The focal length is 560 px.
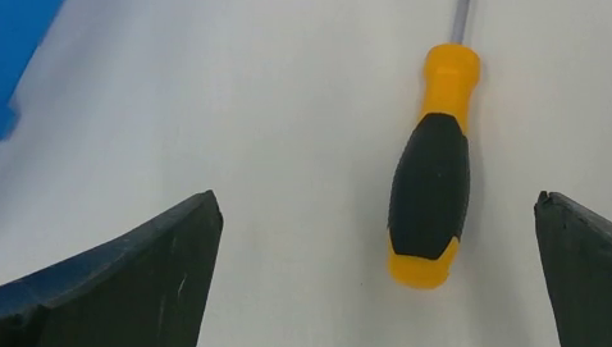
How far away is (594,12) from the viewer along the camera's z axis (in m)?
0.257

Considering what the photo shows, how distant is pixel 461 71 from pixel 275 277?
0.120 meters

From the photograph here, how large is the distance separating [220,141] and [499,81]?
13.5 cm

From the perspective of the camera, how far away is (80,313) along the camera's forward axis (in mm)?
87

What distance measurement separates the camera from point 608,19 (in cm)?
25.4

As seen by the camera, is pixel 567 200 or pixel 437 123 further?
pixel 437 123

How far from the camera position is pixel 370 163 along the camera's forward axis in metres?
0.251

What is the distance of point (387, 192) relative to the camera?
0.246m

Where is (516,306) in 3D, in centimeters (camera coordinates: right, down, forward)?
(8.7, 5.5, 22.2)

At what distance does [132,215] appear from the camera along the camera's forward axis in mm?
261

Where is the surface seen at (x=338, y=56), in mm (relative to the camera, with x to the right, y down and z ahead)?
(17, -58, 272)

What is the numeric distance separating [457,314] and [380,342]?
0.033m

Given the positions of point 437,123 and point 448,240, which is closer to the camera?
point 448,240

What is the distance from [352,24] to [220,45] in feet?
0.221

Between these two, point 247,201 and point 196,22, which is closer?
point 247,201

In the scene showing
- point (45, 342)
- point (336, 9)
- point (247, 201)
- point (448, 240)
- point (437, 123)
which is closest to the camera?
point (45, 342)

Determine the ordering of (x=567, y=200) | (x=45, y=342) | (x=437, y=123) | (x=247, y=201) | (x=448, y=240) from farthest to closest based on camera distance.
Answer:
(x=247, y=201) > (x=437, y=123) > (x=448, y=240) > (x=567, y=200) > (x=45, y=342)

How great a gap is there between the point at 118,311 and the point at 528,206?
7.32 inches

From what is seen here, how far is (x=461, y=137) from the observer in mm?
223

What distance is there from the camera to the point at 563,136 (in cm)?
24.0

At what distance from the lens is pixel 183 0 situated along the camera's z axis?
29.6 cm

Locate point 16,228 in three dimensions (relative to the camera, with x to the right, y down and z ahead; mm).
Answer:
(-128, 24, 268)

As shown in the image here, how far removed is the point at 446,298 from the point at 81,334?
16.9 cm
